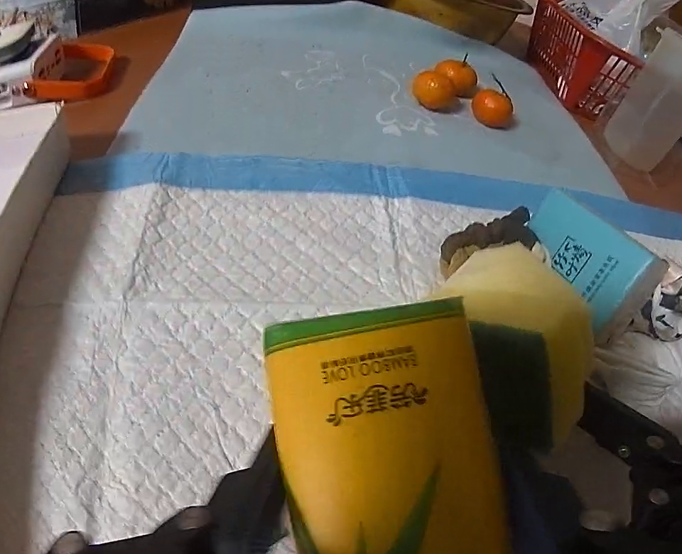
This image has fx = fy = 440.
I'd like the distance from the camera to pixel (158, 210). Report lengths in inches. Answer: 8 in
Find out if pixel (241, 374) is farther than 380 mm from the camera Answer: no
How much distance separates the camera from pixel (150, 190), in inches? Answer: 9 in
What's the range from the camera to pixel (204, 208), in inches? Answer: 9 in
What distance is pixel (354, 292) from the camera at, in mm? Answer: 200 mm
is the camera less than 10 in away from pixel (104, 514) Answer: yes
